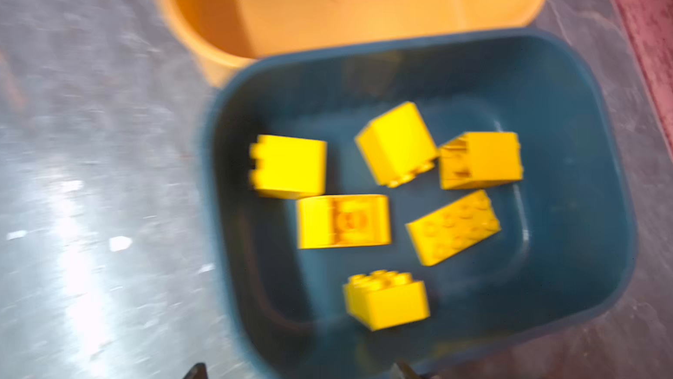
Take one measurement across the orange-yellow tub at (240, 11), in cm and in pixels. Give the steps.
Physical size ≈ 21.8 cm
Opposite edges: (168, 23), (528, 23)
Size in pixels = 528 - 168 = 360 px
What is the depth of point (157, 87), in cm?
21.5
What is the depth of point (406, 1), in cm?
24.7
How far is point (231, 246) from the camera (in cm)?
16.0
